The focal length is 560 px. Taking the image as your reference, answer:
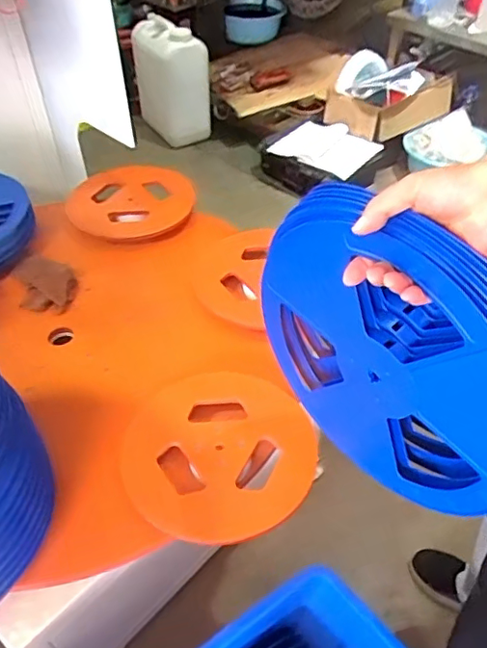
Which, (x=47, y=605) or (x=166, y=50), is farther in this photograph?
(x=166, y=50)

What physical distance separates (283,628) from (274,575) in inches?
13.42

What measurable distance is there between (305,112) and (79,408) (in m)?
1.911

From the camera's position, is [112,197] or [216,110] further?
[216,110]

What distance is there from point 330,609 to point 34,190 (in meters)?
1.333

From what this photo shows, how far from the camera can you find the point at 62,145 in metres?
1.520

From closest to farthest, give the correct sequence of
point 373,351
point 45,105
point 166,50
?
1. point 373,351
2. point 45,105
3. point 166,50

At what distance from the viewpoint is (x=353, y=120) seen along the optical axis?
2236 millimetres

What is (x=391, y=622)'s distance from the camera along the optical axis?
3.605ft

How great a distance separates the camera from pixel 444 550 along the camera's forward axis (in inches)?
47.11

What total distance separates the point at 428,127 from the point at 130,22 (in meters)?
1.399

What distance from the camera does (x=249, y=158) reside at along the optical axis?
2.388 meters

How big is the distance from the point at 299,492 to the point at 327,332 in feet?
0.866

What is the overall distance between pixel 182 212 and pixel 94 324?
316 mm

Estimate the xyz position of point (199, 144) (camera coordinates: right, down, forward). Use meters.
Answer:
(-0.195, -0.789, 2.515)

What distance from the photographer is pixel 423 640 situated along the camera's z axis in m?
1.069

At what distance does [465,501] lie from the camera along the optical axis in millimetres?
522

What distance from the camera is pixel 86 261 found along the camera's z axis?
112.8cm

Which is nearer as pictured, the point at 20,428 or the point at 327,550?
the point at 20,428

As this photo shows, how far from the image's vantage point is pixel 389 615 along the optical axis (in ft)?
3.636

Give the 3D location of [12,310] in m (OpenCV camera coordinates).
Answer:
(-0.427, -0.024, 1.045)

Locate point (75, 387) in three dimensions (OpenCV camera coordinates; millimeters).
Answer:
(-279, 106, 934)

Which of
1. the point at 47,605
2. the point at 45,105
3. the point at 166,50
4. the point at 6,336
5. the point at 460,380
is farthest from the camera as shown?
the point at 166,50
